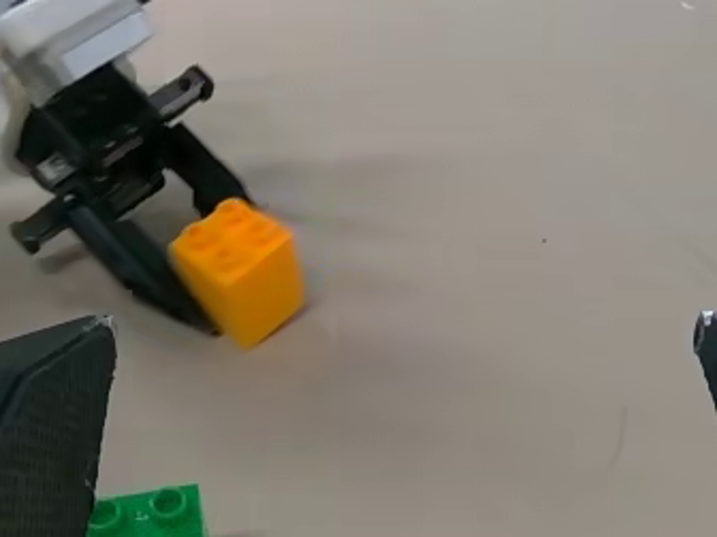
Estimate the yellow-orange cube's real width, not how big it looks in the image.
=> Approximately 0.039 metres.
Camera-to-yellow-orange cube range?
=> Looks like 0.289 metres.
